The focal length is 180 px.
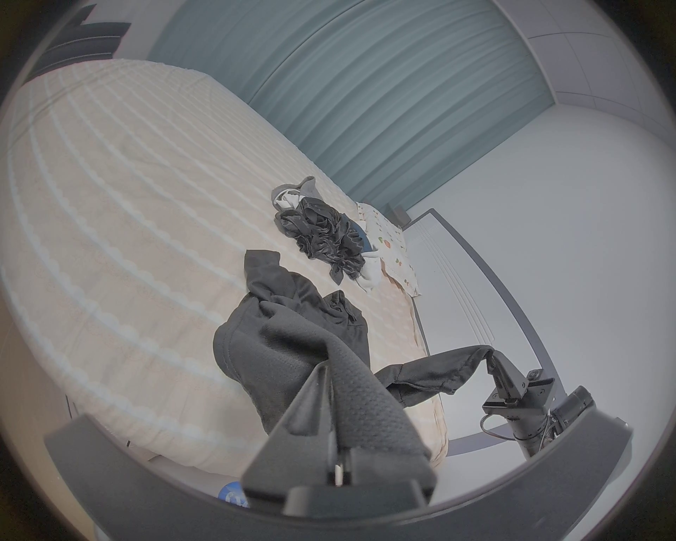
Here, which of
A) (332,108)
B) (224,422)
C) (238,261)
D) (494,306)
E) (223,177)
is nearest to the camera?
(224,422)

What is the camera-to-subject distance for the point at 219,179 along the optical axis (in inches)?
14.77

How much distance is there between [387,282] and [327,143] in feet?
4.126

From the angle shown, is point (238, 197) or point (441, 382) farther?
point (238, 197)

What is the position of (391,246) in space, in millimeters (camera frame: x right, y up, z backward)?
(285, 125, -929)

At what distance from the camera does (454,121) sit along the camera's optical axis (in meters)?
1.117

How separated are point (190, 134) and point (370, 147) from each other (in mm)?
1374

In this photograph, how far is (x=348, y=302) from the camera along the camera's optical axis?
1.501ft

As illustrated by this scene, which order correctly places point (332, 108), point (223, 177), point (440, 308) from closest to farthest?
point (223, 177), point (440, 308), point (332, 108)

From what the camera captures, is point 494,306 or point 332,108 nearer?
point 494,306

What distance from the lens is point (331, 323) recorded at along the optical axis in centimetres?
39.5

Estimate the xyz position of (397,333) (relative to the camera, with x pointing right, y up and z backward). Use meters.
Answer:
(0.229, -0.239, -0.651)

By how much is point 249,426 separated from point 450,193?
1.780 meters

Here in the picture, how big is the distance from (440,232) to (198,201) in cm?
126.8

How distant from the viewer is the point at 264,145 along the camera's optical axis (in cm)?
70.0

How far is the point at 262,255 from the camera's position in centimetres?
32.3

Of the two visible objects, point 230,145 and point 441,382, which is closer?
point 441,382

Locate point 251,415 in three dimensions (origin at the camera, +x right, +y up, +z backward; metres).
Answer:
(-0.113, -0.191, -0.187)

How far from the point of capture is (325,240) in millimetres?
543

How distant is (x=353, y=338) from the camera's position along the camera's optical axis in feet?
1.397

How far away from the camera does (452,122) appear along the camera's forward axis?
44.25 inches

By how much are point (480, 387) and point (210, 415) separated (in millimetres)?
775

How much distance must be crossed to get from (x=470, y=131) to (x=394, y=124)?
71.9 cm
